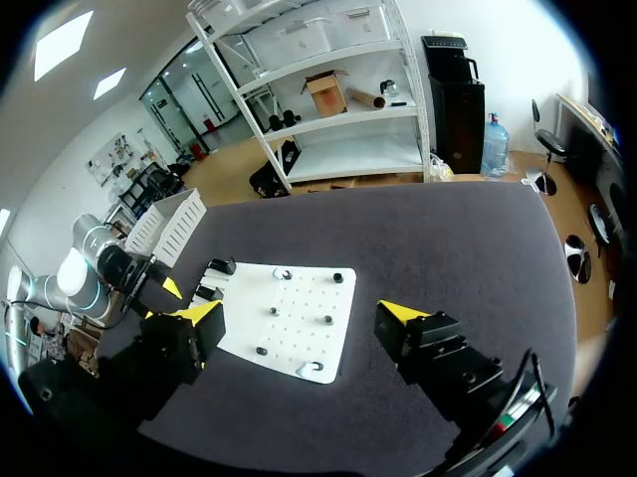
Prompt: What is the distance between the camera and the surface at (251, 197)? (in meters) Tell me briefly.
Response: The distance from the camera to the surface at (251, 197) is 2.065 m.

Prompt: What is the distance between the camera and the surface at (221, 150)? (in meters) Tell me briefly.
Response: The distance from the camera to the surface at (221, 150) is 3.798 m.

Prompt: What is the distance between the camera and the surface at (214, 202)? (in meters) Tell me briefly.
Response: The distance from the camera to the surface at (214, 202) is 2.362 m.

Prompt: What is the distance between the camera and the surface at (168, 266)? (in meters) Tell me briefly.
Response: The distance from the camera to the surface at (168, 266) is 0.466 m.

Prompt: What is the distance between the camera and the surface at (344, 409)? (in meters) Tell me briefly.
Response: The distance from the camera to the surface at (344, 409) is 0.171 m.

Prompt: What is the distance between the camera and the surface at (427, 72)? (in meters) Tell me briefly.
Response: The distance from the camera to the surface at (427, 72) is 1.008 m.

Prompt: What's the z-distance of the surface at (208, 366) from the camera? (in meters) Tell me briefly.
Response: The surface at (208, 366) has a depth from the camera of 0.262 m.

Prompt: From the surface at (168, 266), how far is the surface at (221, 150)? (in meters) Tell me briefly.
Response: The straight-line distance between the surface at (168, 266) and the surface at (221, 150) is 3.991 m.

